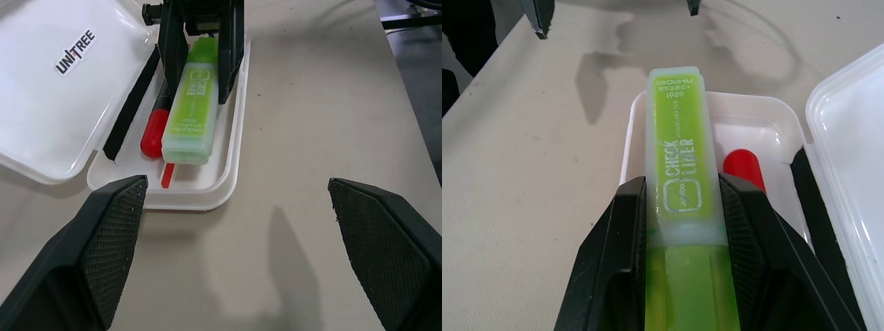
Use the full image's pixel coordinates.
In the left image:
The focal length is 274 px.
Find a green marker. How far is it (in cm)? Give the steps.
Location: (190, 114)
Endpoints: (174, 98), (217, 104)
Size in the image = sqrt((217 - 174)^2 + (104 - 98)^2) = 43 px
Real size ≈ 2.5 cm
Depth = focal length * real size / size in the image = 274 * 2.5 / 43 = 15.9 cm
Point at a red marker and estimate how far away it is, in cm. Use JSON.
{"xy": [154, 129], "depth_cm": 16.9}
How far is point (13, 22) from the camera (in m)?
0.166
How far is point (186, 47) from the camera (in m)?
0.195
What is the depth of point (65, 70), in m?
0.180
